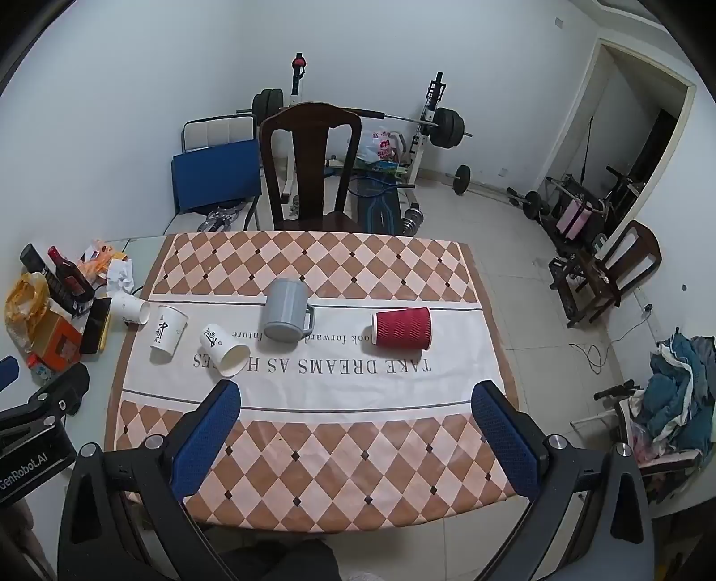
**Question:** Give me the depth of the grey mug. I need it in mm.
**Answer:** Approx. 489 millimetres

**Question:** Tell me how wide the red ribbed paper cup near [406, 327] is. I need it in mm.
**Answer:** Approx. 74 millimetres

**Question:** Roughly how long would you say the red ribbed paper cup near [406, 327] is? I need it in mm.
**Answer:** Approx. 110 millimetres

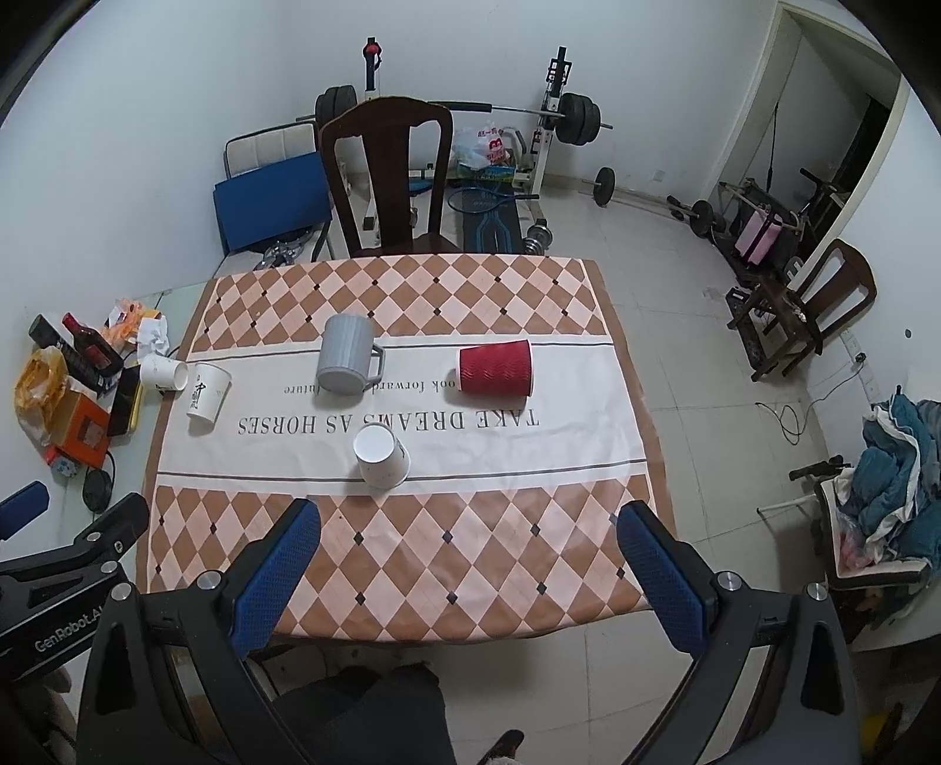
**Question:** Give me the depth of the red ribbed paper cup near [498, 368]. I need it in mm.
**Answer:** Approx. 508 millimetres

